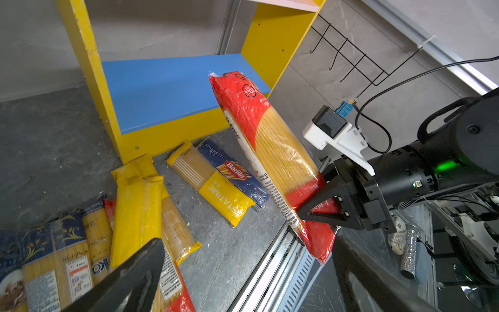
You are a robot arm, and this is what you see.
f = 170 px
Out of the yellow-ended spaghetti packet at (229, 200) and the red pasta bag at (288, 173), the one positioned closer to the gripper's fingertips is the red pasta bag.
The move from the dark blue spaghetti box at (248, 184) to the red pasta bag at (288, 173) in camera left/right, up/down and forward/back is 5.8 centimetres to the right, 7.1 centimetres up and 29.0 centimetres back.
